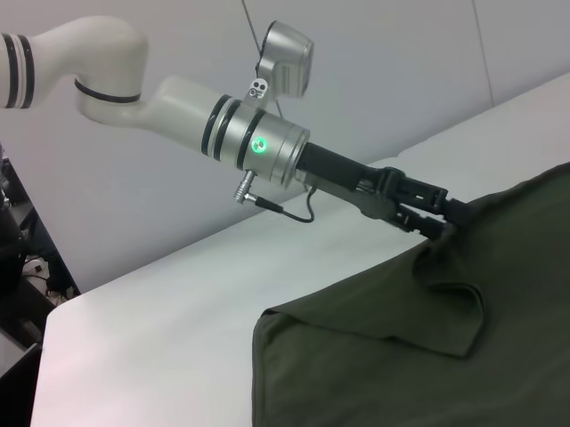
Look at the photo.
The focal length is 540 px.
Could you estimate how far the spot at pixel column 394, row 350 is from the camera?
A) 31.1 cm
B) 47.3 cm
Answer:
B
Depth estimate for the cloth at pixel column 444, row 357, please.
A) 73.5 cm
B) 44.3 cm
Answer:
B
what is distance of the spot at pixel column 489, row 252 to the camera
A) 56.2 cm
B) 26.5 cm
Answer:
A
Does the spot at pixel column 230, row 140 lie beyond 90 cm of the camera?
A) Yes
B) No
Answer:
B
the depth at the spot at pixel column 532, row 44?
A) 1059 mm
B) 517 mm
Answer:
A
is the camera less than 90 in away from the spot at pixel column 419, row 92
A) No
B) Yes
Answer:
B
